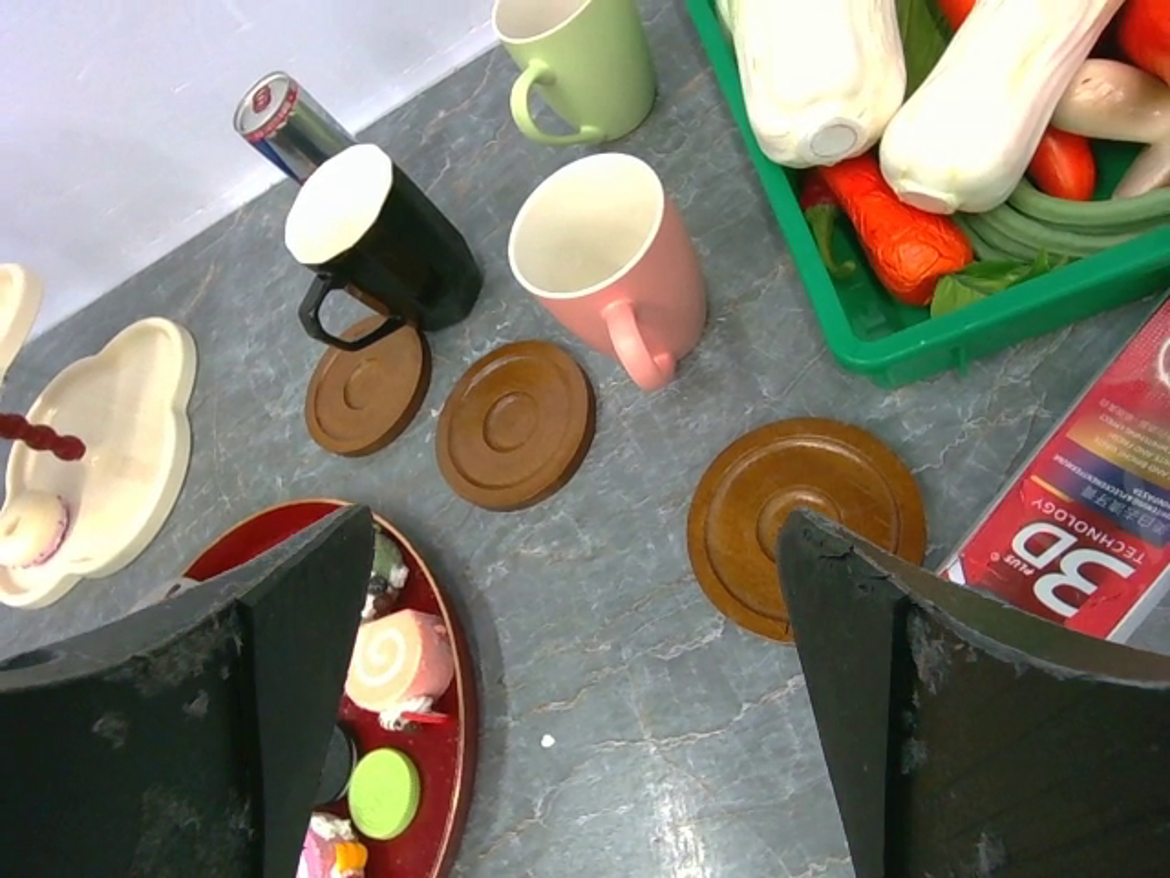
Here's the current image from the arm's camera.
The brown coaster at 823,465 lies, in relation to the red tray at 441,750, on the right side of it in the image.
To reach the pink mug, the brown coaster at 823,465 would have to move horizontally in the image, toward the left.
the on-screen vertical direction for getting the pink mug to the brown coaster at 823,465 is down
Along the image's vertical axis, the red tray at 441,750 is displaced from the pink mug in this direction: down.
